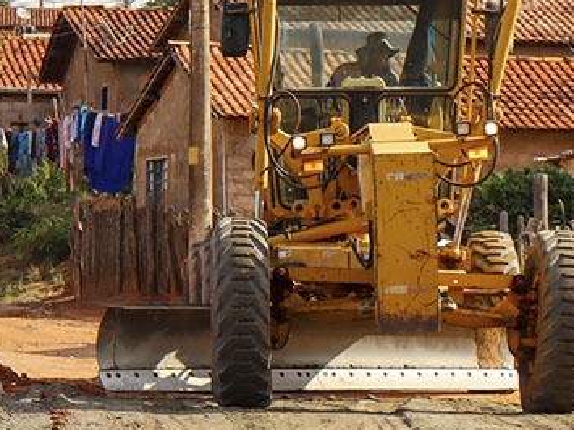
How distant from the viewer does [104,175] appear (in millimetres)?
45333

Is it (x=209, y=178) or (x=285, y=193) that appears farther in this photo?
(x=209, y=178)

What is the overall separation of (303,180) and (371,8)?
1.39 metres

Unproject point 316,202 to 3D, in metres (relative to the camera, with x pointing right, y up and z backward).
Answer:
(0.22, 0.09, -13.99)

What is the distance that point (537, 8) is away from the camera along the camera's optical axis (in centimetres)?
4186

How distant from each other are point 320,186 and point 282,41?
1.14 metres

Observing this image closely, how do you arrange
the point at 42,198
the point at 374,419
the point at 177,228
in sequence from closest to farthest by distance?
the point at 374,419 < the point at 177,228 < the point at 42,198

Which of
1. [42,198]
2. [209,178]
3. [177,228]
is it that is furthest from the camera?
[42,198]

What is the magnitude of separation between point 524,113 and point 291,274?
72.6 feet

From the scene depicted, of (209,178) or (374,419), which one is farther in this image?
(209,178)

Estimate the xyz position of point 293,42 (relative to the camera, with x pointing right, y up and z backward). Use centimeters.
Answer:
(5, 130, -1409)

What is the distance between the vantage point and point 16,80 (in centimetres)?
5775

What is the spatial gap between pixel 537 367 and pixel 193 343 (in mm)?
2937

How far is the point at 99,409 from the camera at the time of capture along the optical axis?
42.3 ft

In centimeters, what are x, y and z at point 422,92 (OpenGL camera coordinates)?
(101, 91, -1394)

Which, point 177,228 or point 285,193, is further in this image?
point 177,228

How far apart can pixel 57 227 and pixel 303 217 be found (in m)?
26.7

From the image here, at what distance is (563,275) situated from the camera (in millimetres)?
12748

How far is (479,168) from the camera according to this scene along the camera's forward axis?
45.5ft

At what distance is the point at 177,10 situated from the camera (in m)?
41.1

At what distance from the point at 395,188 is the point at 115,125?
1263 inches

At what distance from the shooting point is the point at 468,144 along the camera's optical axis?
1355 centimetres

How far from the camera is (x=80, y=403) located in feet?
44.0
